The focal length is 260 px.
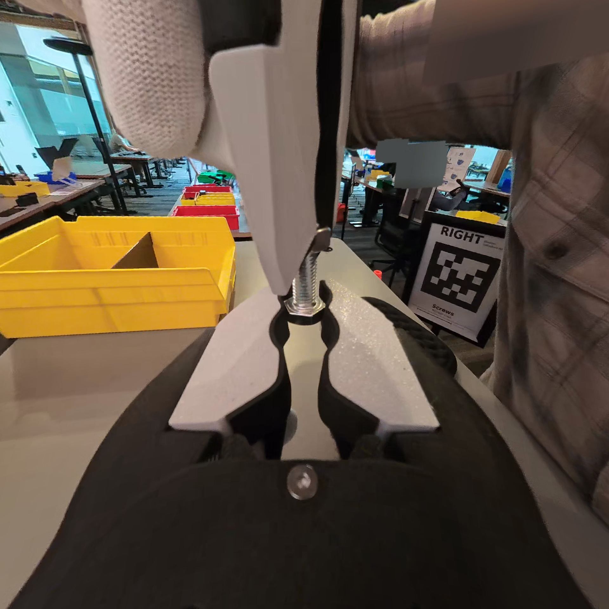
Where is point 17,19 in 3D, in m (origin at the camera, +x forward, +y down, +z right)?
(4.466, -4.976, -5.009)

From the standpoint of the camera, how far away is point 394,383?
0.073 m

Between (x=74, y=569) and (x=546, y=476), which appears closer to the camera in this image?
(x=74, y=569)

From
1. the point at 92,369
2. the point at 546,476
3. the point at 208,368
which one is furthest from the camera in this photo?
the point at 92,369

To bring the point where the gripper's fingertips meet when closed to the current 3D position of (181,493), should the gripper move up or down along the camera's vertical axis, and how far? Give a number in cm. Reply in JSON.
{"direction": "down", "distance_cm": 4.6}

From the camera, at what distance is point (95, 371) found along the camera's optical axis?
0.299 meters

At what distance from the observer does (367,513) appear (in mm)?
45

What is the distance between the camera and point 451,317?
71.6cm

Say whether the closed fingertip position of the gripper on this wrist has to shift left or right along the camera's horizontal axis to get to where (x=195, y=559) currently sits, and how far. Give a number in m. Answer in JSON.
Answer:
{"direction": "left", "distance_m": 0.017}

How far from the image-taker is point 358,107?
266 mm

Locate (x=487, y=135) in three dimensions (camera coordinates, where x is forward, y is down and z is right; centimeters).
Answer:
(25.4, -16.8, 18.2)

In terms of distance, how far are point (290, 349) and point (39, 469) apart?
25.4 cm

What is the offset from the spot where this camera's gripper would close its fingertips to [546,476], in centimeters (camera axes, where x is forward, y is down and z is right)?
(8.5, 16.4, 21.5)

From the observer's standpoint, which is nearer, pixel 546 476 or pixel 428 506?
pixel 428 506

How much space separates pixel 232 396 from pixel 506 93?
32.2cm

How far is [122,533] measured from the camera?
4.3cm

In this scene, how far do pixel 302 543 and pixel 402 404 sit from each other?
0.128ft

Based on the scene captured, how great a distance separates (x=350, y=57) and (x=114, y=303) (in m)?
0.354

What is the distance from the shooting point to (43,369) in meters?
0.297

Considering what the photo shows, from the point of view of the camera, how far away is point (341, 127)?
0.293 feet

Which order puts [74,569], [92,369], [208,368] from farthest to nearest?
[92,369], [208,368], [74,569]

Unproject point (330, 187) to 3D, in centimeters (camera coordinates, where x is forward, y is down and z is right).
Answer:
(9.4, -4.3, 0.9)

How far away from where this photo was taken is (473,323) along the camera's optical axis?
67.9cm

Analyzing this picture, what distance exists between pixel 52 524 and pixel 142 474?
9.19 inches

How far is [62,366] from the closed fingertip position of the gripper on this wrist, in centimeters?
33.7

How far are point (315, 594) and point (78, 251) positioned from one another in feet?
1.988

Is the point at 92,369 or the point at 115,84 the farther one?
the point at 92,369
